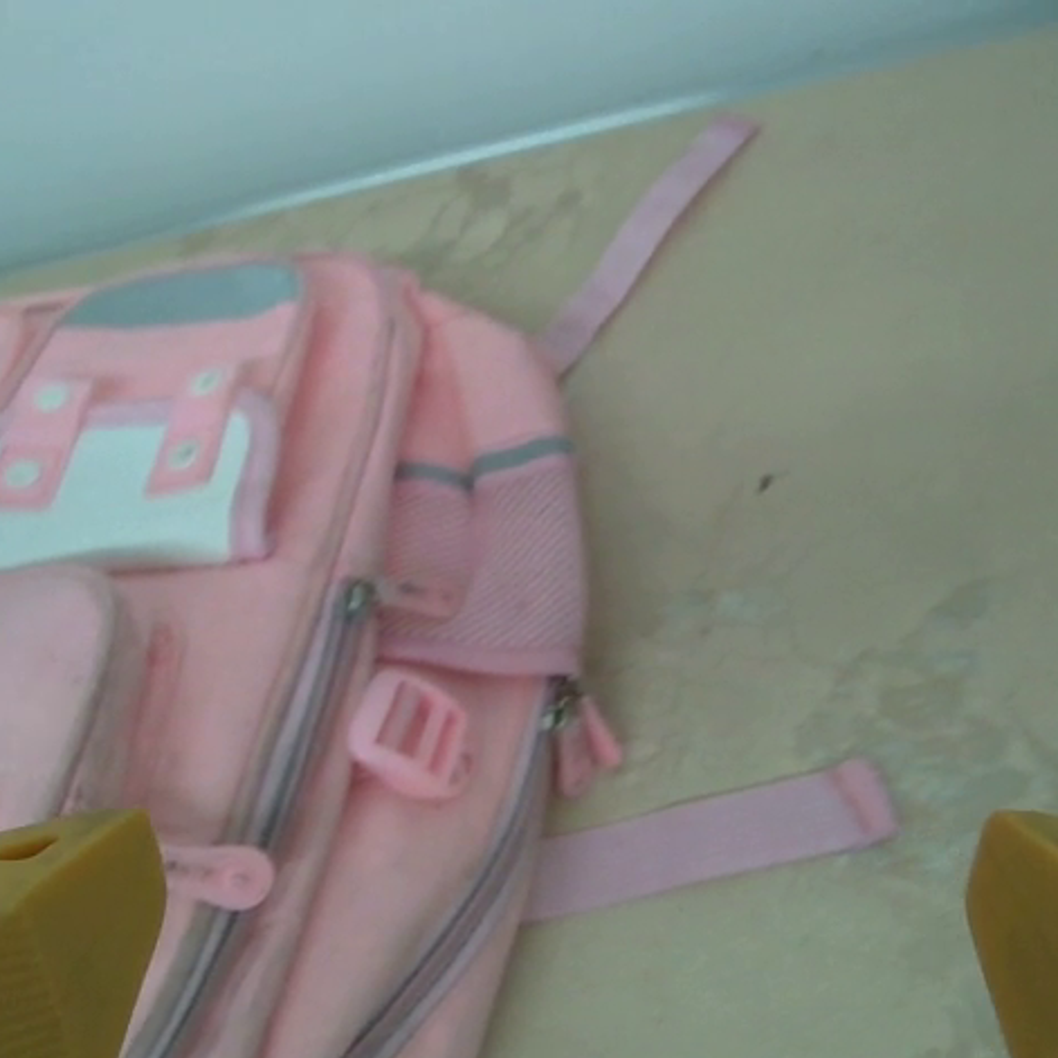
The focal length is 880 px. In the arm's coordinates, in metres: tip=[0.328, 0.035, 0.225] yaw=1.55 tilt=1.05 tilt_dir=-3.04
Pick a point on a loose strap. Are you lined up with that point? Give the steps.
Loose strap: pixel (710, 834)
Where the gripper would land if it went straight down: (727, 1024)
Offset right in the image: about 0.001 m
Offset up in the image: about 0.056 m
Image right, in the arm's axes = (cos(yaw), sin(yaw)) = (cos(1.55), sin(1.55)) = (0.021, 1.000)
Image up, in the arm's axes = (-sin(yaw), cos(yaw)) = (-1.000, 0.021)
Move = offset right * image right + offset up * image up = 0.001 * (0.021, 1.000) + 0.056 * (-1.000, 0.021) = (-0.056, 0.002) m
Target = tip + move = (0.328, 0.035) + (-0.056, 0.002) = (0.272, 0.037) m
Length of the move = sqrt((-0.056)^2 + 0.002^2) = 0.056 m
Lined up (within 0.02 m)? 0.056 >= 0.02, so no
